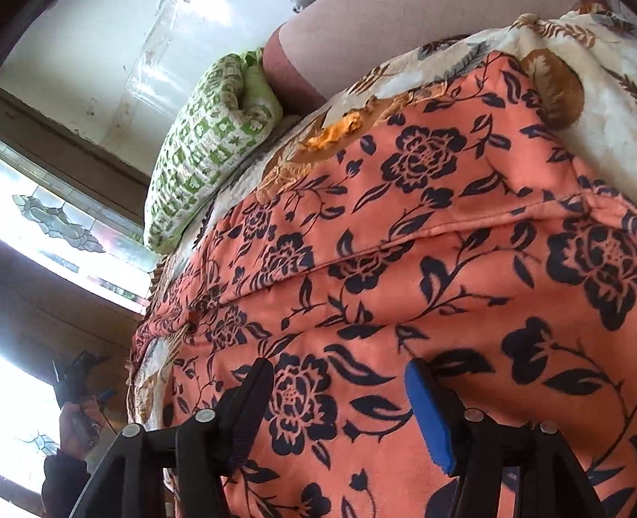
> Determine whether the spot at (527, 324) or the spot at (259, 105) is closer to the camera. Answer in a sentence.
The spot at (527, 324) is closest.
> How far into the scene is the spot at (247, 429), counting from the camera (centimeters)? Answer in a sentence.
The spot at (247, 429) sits about 7.6 centimeters away.
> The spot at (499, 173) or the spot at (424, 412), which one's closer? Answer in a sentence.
It looks like the spot at (424, 412) is nearer.
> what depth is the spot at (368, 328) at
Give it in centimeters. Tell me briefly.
14.1 centimeters, roughly.
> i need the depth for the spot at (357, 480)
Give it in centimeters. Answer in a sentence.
Its depth is about 10.5 centimeters.
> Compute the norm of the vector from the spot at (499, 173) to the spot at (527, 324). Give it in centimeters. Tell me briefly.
10.1 centimeters or so.
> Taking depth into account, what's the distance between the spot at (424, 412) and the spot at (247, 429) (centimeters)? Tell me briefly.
6.2 centimeters
